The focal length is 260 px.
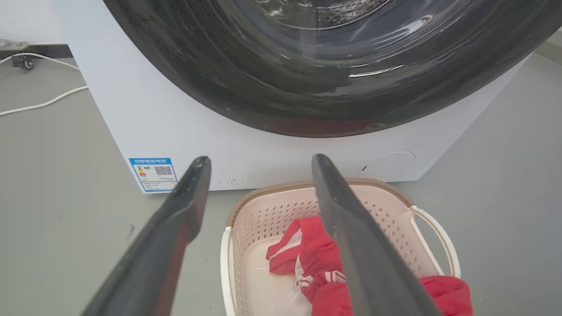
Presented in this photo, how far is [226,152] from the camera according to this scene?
0.451 metres

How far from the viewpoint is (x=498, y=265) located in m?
0.542

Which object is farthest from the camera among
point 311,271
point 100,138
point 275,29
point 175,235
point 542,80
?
point 542,80

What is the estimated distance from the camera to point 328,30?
337 mm

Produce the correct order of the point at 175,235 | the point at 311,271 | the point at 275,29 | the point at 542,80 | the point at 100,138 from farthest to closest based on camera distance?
the point at 542,80 > the point at 100,138 > the point at 311,271 > the point at 275,29 > the point at 175,235

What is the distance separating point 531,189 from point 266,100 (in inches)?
30.71

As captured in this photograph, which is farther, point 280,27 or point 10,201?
point 10,201

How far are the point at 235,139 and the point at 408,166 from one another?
388mm

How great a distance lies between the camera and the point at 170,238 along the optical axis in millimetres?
74

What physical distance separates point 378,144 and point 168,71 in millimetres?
388

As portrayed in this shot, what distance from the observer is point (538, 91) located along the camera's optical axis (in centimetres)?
100.2

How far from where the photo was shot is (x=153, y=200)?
1.795ft

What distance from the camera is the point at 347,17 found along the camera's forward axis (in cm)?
33.6

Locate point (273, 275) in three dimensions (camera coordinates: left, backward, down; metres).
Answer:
(0.013, -0.474, 0.215)

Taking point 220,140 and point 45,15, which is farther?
point 45,15

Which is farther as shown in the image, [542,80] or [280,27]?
[542,80]

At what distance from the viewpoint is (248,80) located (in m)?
0.318

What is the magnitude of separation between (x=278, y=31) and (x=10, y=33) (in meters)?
1.045

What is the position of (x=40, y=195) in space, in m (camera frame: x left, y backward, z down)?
(0.533, -0.528, 0.084)

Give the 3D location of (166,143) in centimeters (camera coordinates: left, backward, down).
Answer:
(19.0, -41.7, -2.4)

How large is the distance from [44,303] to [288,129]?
1.674ft

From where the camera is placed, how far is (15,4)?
2.294 feet

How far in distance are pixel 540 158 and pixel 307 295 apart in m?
0.841
